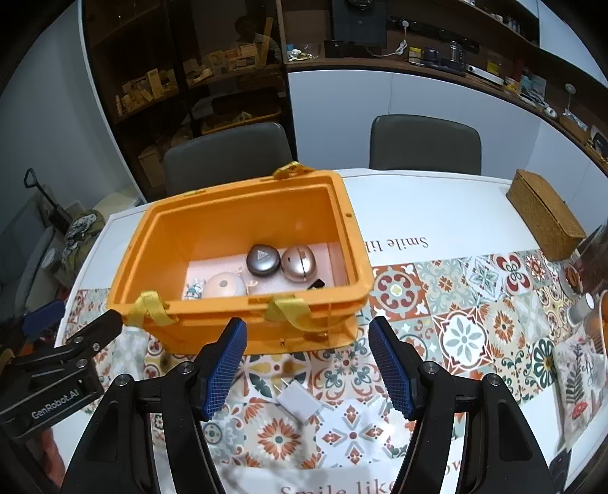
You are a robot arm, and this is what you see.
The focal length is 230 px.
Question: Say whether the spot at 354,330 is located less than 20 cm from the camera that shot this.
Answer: No

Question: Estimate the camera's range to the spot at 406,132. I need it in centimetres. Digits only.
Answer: 50.4

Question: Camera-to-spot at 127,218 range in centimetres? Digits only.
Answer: 54.8

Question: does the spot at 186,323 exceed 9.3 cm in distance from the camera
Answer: Yes

